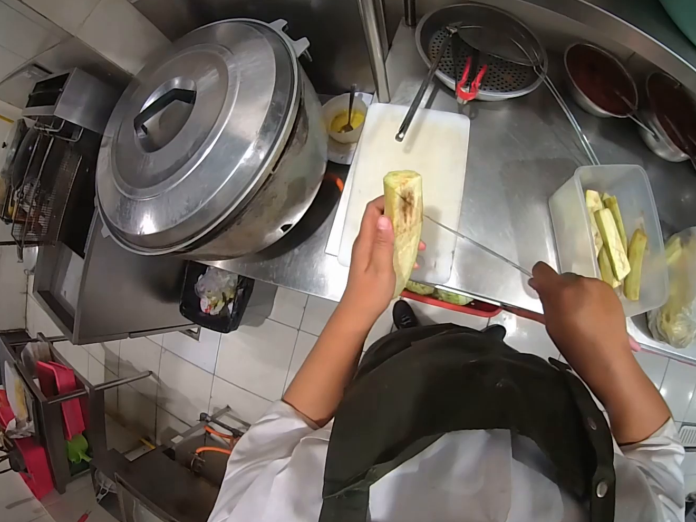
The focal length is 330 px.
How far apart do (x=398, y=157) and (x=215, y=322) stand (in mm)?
895

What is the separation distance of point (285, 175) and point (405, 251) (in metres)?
0.282

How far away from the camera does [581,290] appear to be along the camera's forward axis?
0.738ft

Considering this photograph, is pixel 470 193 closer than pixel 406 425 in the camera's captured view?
No

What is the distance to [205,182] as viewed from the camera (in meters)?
0.456

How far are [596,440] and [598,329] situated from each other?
0.093 metres

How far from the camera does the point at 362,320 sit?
0.323m

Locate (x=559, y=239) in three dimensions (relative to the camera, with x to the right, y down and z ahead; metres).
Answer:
(0.372, -0.041, 0.486)

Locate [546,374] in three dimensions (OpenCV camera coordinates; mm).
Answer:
(170, 97, 229)

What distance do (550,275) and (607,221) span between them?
0.307 m

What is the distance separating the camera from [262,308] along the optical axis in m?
1.468

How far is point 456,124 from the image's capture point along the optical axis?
55.7 centimetres

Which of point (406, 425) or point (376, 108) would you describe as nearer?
point (406, 425)

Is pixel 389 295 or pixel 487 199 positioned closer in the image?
pixel 389 295

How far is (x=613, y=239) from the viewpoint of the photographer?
40.9 cm

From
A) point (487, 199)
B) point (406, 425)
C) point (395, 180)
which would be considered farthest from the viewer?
point (487, 199)

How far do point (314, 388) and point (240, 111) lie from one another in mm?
410

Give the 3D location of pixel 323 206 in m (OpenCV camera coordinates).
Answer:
(-0.063, -0.141, 0.840)

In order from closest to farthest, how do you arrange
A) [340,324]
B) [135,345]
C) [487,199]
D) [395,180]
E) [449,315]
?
[395,180]
[340,324]
[487,199]
[449,315]
[135,345]

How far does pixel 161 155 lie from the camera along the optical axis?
47.4 cm

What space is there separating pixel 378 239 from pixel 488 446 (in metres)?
0.205

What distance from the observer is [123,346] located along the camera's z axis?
1693 mm

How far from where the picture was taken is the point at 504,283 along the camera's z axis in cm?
51.6
